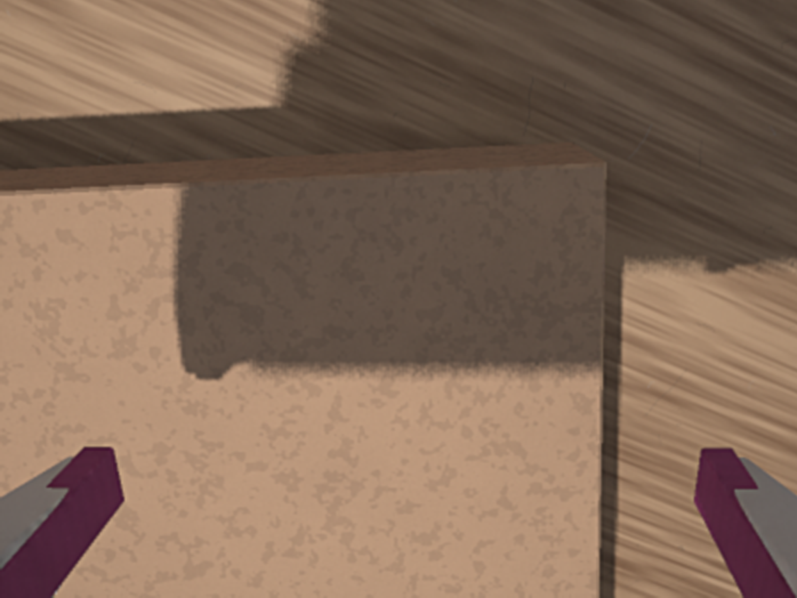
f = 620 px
the surface at (579, 61) left or right of hand:
right
vertical error from the gripper axis to the box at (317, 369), wrist view:
up 0.003 meters
the box ahead of fingertips along the approach axis:
0.032 meters
nearer to end effector the surface at (244, 96) vs the surface at (22, 15):
the surface at (244, 96)
the box lateral offset from jaws:
left 0.023 meters
Fingers up or down in cam image for the surface at (579, 61):
up
approach-axis distance from the gripper tips to the surface at (579, 61):
0.078 meters
